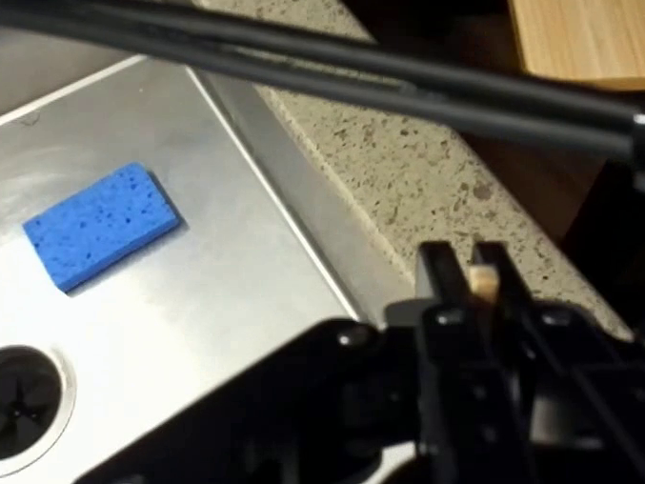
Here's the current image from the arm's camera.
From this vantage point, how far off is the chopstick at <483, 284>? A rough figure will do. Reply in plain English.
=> The range from the camera to the chopstick at <483, 284> is 16 cm.
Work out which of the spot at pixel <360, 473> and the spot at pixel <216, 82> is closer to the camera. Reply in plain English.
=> Between the spot at pixel <360, 473> and the spot at pixel <216, 82>, the one closer to the camera is the spot at pixel <360, 473>.
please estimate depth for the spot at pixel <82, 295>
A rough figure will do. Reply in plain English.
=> The camera is separated from the spot at pixel <82, 295> by 58 cm.
